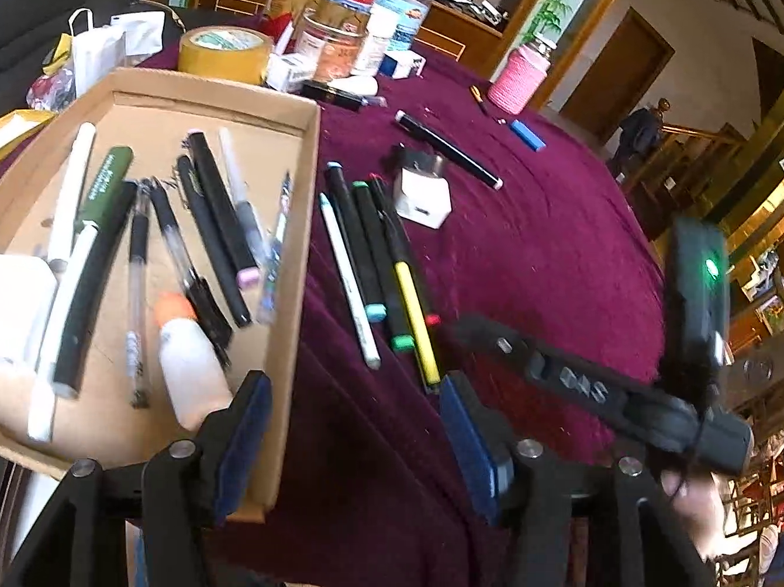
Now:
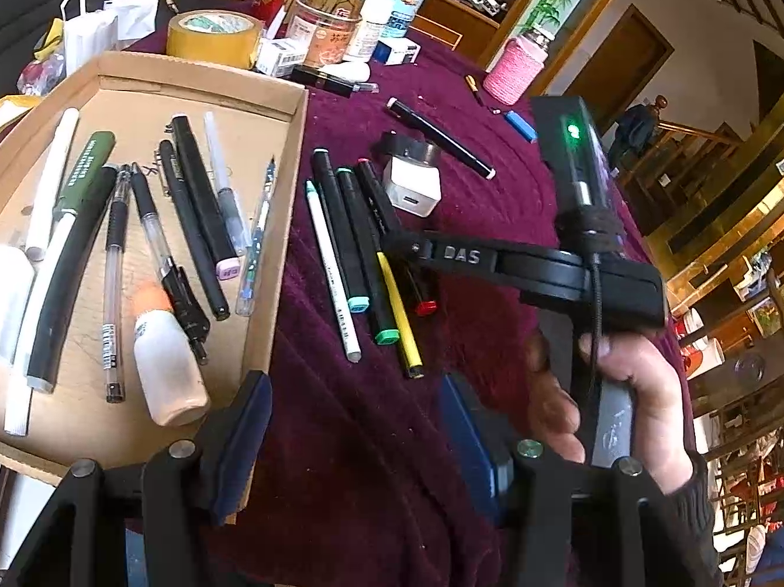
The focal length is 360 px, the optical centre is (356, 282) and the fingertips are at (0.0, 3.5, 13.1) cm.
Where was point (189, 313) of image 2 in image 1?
[212, 322]
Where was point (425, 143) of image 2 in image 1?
[434, 155]
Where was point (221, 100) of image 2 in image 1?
[235, 116]
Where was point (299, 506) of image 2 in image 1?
[320, 507]
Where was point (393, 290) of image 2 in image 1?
[409, 300]
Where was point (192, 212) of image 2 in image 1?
[212, 225]
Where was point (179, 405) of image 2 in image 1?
[204, 410]
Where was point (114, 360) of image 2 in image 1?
[139, 368]
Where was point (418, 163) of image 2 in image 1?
[428, 175]
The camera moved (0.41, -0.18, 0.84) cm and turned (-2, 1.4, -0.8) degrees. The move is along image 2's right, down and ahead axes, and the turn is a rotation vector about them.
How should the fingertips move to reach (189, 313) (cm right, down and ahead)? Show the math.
Same point in image 1: (212, 322)
Lens distortion: too large to triangulate
Depth by eye ≈ 16.3 cm
Right of the camera ≈ -8.2 cm
Down from the camera ≈ 1.5 cm
From the fingertips = (right, down, depth) - fingertips = (-8.2, 1.5, 16.3) - (0.0, 3.5, 13.1) = (-8.2, -2.0, 3.2) cm
Between the fingers? no
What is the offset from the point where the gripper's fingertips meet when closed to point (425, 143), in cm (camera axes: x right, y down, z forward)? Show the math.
Same point in image 1: (434, 155)
Lens distortion: small
Without the rotation = (434, 155) rotated by (2, -1.4, 0.8) degrees = (428, 142)
Disparity in x = 428 - 425 = 3 px, too small to triangulate
Depth by eye ≈ 29.3 cm
Right of the camera ≈ 6.0 cm
Down from the camera ≈ -12.1 cm
From the fingertips = (right, down, depth) - fingertips = (6.0, -12.1, 29.3) - (0.0, 3.5, 13.1) = (6.0, -15.6, 16.2) cm
Between the fingers? no
